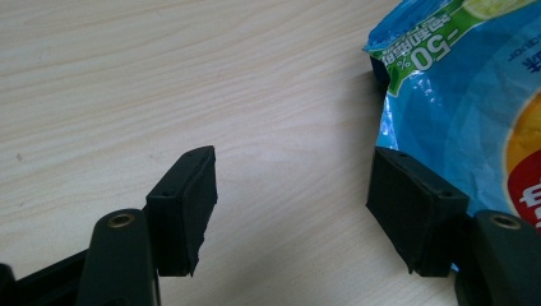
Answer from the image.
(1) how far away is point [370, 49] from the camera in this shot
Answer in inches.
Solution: 6.4
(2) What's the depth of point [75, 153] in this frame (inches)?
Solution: 6.1
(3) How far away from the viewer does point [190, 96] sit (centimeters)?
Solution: 18.0
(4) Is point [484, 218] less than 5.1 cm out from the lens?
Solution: No
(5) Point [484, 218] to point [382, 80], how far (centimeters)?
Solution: 14.8
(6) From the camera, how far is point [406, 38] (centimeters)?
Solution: 14.4
